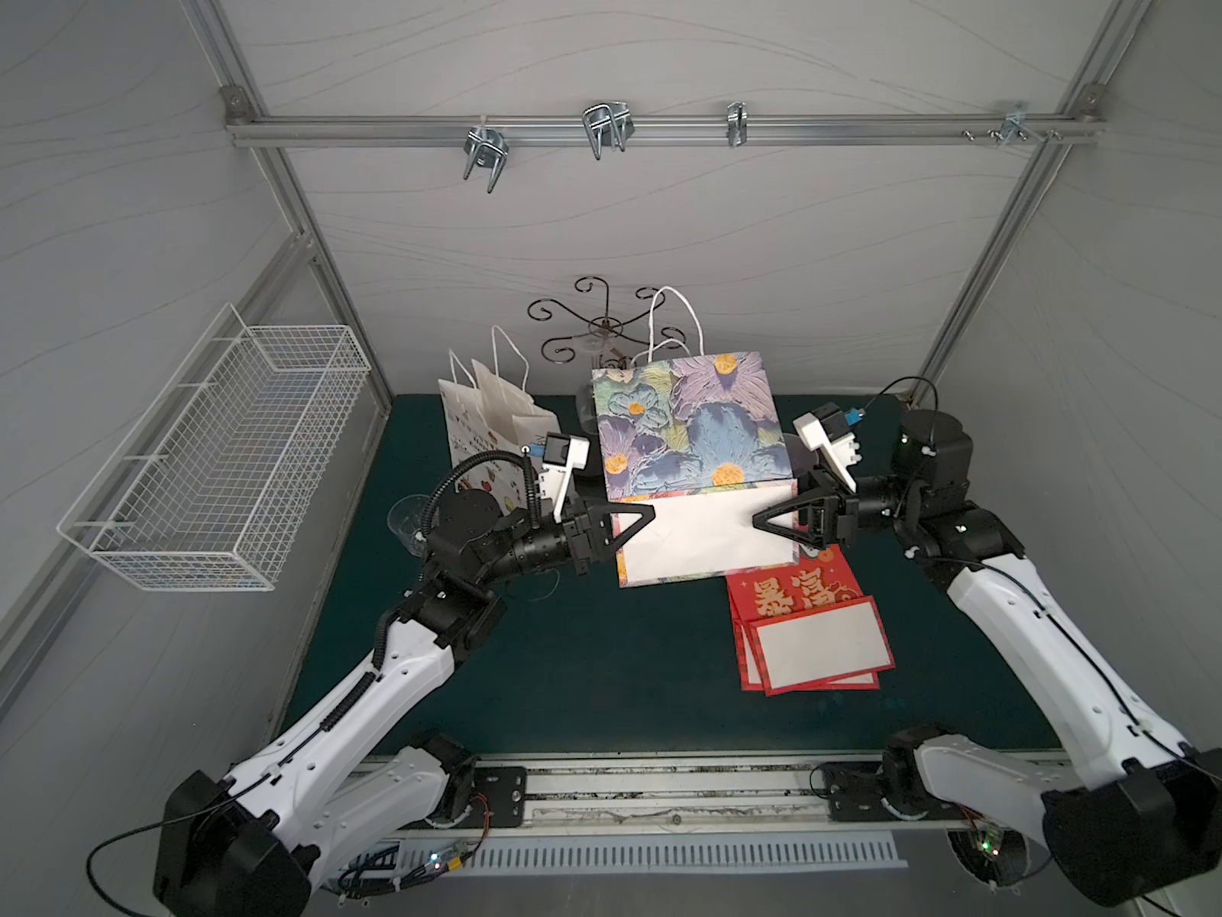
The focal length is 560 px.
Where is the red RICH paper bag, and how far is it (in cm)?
(747, 643), 87.3 cm
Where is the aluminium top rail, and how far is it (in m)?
(645, 128), 0.802 m
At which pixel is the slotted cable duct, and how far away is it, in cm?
(418, 855), 71.2 cm
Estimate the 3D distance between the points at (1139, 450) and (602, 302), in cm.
78.4
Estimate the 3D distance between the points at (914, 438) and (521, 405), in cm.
58.0
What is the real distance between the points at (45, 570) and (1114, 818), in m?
0.919
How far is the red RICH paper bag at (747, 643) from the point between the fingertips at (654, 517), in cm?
36.8
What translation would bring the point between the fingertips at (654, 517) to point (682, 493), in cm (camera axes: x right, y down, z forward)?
3.1, -2.8, -0.3
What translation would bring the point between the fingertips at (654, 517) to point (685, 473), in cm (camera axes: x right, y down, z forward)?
3.5, -5.0, -0.2
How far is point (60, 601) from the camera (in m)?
0.521
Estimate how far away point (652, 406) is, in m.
0.652
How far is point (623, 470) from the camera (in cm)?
62.5
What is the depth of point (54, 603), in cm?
51.5
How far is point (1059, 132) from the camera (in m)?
0.798
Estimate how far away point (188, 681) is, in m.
0.700
